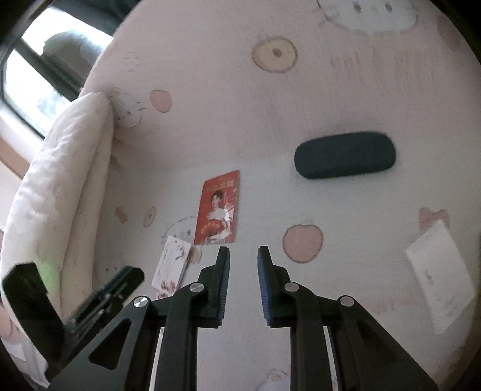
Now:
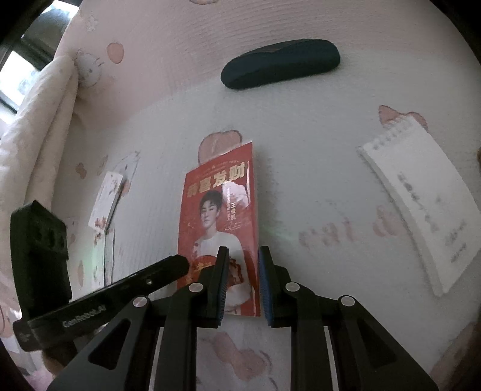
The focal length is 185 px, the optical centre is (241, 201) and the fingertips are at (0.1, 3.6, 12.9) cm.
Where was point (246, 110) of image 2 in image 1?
[320, 204]
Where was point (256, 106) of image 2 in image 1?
[328, 201]
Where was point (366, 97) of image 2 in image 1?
[411, 198]
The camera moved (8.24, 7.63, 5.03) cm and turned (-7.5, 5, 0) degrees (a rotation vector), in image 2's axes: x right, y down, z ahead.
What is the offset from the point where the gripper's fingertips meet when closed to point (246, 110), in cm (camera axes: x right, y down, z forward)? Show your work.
Same point in image 1: (320, 204)
Lens distortion: too large to triangulate
Depth by eye ≈ 19.0 cm
Right of the camera ≈ 0.5 cm
Down from the camera ≈ -10.2 cm
Offset = (right, down, depth) - fingertips = (0.5, -10.2, 19.0) - (0.1, 3.6, 12.9) = (0.4, -13.8, 6.1) cm
Between the fingers? no
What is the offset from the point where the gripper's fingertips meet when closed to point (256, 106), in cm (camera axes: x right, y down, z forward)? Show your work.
Same point in image 1: (328, 201)
Lens distortion: too large to triangulate
Depth by eye ≈ 18.5 cm
Right of the camera ≈ 1.7 cm
Down from the camera ≈ -10.5 cm
Offset = (right, down, depth) - fingertips = (1.7, -10.5, 18.5) - (0.1, 3.6, 12.9) = (1.6, -14.1, 5.6) cm
Between the fingers? no
